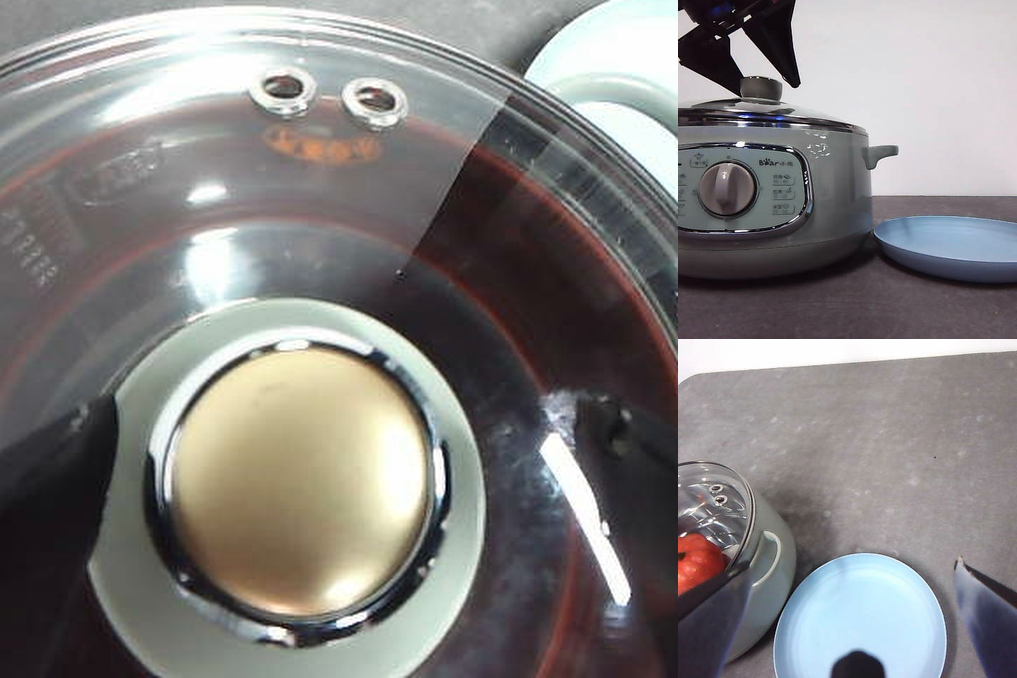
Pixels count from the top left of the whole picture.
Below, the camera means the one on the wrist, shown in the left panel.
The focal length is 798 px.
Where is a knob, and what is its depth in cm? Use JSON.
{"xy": [302, 483], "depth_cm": 11.6}
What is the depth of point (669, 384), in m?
0.173
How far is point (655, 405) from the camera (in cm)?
17.1
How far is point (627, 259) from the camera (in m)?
0.179
